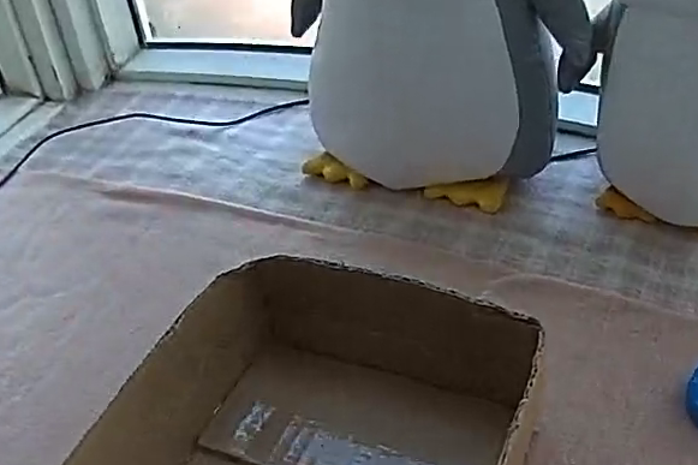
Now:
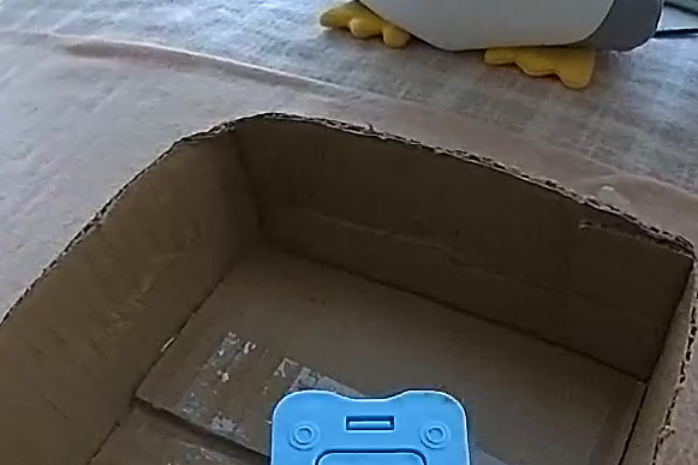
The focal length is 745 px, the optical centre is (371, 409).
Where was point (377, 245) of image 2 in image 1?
[351, 338]
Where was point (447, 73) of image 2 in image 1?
[397, 207]
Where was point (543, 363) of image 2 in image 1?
[463, 406]
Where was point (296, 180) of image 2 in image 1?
[296, 298]
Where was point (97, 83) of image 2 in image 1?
[136, 223]
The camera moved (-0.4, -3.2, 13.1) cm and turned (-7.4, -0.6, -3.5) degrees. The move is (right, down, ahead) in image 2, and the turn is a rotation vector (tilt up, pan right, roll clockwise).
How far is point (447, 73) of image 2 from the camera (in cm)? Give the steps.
In image 1: (397, 207)
Lens distortion: too large to triangulate
Depth by eye ~ 34.2 cm
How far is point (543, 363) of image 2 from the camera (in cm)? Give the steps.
In image 1: (463, 406)
Lens distortion: small
Corrected for the turn = (463, 406) rotated by (7.4, 0.6, 3.5) degrees = (475, 315)
Parallax in x = 475 - 543 = -68 px
Pixels from centre = 475 - 371 = 104 px
Depth = (focal length * move right - pixels from centre * move ahead) / parallax = (745 * (-0.4) - 104 * 13.1) / (-68) = (-298 - 1362.4) / (-68) = -1660.4 / (-68) = 24.4 cm
